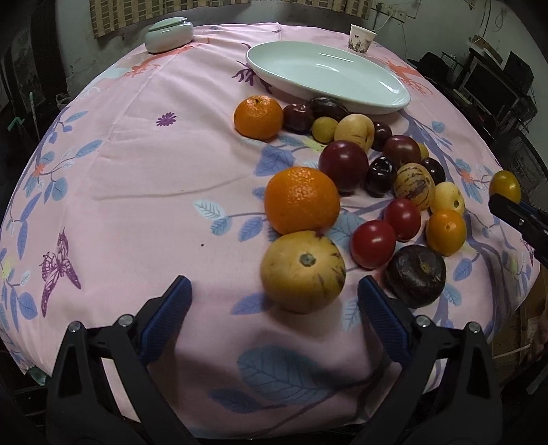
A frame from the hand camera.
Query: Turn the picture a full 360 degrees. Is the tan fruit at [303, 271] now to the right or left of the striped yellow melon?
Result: left
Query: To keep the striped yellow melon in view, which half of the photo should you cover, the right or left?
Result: left
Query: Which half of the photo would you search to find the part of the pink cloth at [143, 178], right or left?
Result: left
